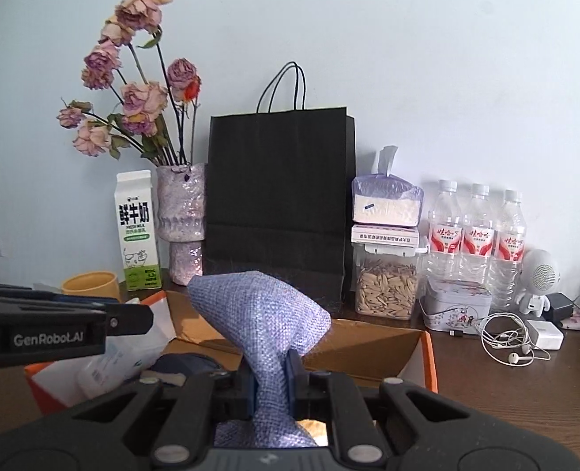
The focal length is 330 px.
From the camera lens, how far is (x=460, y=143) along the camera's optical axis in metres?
0.520

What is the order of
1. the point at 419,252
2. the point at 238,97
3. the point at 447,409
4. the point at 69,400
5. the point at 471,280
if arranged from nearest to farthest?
the point at 447,409
the point at 69,400
the point at 419,252
the point at 471,280
the point at 238,97

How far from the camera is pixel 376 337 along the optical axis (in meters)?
0.327

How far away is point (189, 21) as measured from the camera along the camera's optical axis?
2.078 feet

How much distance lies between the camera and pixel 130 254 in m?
0.579

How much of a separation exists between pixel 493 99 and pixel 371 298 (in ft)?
1.428

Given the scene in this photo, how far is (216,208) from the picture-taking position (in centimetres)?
58.0

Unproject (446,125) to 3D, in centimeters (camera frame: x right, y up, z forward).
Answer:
(28.1, 20.6, 52.2)

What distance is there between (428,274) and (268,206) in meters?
0.293

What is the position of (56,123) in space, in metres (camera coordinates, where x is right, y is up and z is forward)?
(-0.754, 0.403, 0.839)

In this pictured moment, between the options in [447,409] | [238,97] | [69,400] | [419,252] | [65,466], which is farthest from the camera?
[238,97]

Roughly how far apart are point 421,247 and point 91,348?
1.457 feet

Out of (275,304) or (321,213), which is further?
(321,213)

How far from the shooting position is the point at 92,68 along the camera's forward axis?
17.30 inches

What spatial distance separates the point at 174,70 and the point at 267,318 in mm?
489

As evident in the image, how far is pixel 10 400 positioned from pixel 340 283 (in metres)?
0.504

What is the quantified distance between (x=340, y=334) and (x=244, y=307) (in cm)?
23.2

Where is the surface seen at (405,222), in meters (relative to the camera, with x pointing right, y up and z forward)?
(0.167, 0.023, 0.457)

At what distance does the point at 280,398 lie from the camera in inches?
4.19

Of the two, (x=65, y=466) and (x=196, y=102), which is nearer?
(x=65, y=466)

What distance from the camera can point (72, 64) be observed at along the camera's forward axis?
0.781 m

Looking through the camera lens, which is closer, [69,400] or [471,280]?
[69,400]

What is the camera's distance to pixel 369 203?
463 millimetres
